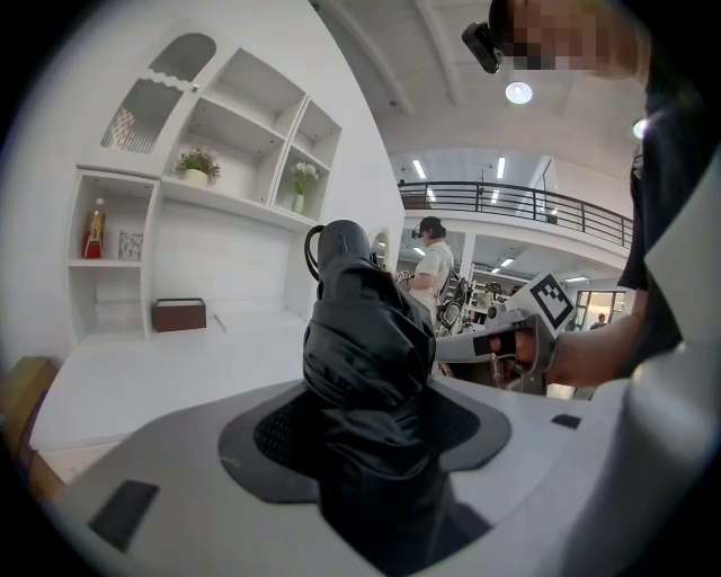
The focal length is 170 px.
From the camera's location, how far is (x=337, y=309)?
3.64 inches

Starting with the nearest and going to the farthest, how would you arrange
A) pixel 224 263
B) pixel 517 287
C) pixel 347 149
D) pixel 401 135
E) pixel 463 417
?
pixel 463 417
pixel 224 263
pixel 347 149
pixel 517 287
pixel 401 135

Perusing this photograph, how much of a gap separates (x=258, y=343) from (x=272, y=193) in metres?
0.602

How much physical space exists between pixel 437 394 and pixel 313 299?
34.69 inches

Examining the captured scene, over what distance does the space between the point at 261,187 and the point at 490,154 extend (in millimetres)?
5526

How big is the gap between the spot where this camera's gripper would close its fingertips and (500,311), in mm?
186

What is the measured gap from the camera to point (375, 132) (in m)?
1.391

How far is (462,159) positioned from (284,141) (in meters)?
5.312

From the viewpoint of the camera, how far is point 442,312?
4.149 ft

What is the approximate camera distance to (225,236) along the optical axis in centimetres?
64.8

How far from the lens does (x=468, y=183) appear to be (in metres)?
3.278

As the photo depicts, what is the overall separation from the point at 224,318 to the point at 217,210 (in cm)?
49.9

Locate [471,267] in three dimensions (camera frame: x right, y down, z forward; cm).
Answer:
(223.8, -45.9, 319.9)

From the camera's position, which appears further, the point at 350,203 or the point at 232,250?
the point at 350,203

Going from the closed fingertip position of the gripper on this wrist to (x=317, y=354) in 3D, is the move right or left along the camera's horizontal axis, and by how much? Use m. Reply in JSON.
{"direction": "left", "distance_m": 0.033}

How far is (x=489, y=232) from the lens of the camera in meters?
2.932

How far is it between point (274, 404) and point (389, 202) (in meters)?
2.168

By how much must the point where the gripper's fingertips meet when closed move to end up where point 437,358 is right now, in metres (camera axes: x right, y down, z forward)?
(0.072, 0.023, 0.060)

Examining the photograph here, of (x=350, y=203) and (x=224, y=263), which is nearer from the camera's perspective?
(x=224, y=263)

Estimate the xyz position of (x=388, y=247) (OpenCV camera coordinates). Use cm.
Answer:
(28.6, -51.4, 201.6)

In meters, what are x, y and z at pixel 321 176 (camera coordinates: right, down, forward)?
(-0.236, -0.622, 0.815)

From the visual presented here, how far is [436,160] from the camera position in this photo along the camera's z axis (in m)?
4.027

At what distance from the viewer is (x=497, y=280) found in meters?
3.226

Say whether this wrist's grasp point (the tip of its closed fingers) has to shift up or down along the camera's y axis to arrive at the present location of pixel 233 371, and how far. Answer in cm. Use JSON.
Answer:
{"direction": "down", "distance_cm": 19.5}

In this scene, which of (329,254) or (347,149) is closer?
(329,254)

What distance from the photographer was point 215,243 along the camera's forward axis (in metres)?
0.615

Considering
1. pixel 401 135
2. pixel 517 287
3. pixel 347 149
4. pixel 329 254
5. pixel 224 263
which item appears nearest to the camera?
pixel 329 254
